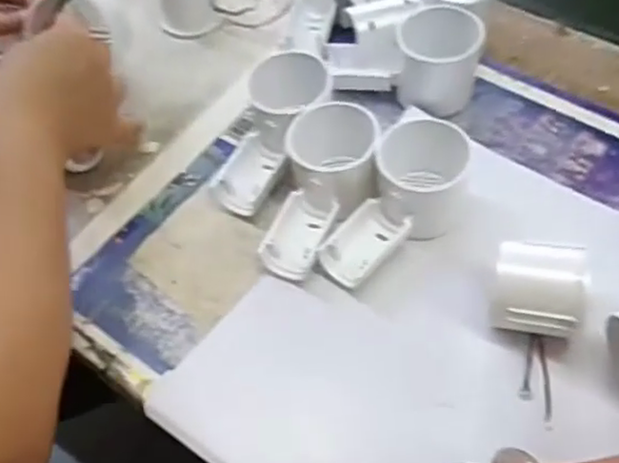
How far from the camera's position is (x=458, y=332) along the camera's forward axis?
1.321 feet

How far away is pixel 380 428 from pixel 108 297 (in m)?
0.198

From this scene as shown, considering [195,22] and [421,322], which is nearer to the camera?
[421,322]

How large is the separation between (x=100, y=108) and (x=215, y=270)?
12.7 centimetres

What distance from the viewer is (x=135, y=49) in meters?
0.577

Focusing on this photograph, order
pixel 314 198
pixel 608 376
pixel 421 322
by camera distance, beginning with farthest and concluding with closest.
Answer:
pixel 314 198 > pixel 421 322 > pixel 608 376

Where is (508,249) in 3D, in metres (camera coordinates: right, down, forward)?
(0.113, 0.012, 0.378)

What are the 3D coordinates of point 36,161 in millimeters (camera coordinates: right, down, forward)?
(-157, -38, 391)

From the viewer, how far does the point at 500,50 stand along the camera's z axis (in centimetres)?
55.2

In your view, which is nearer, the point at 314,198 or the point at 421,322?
the point at 421,322

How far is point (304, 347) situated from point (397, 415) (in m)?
0.073

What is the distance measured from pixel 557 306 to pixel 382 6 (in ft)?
0.896

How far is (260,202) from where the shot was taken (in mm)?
456

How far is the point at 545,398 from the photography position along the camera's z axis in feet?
1.202

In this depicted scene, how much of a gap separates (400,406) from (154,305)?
171 mm

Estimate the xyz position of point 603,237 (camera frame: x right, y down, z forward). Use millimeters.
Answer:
(185, 6, 418)

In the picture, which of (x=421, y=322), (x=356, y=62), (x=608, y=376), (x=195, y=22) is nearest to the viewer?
(x=608, y=376)

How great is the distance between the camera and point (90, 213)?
0.475 metres

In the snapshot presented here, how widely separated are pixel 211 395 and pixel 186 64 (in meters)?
0.297

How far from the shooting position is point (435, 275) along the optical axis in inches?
16.89

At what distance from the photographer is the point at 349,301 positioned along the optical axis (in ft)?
1.386

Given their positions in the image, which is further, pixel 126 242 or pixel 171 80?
pixel 171 80

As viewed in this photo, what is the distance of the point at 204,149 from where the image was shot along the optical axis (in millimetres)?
515
